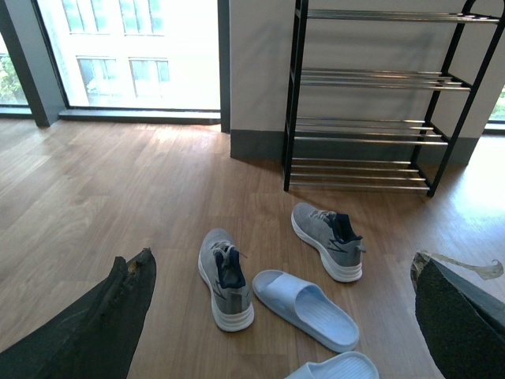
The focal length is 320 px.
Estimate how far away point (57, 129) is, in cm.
147.3
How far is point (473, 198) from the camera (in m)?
1.013
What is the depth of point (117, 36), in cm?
162.2
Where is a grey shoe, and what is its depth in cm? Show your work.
Location: (325, 229)
Edges: (304, 203), (362, 273)
Apparent size = sqrt((362 - 304)**2 + (273 - 203)**2) = 91 px
Real size ~ 22.9 cm
Depth = focal length * real size / apparent size = 320 * 22.9 / 91 = 80.5 cm
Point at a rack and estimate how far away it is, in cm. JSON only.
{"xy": [411, 134], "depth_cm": 119.0}
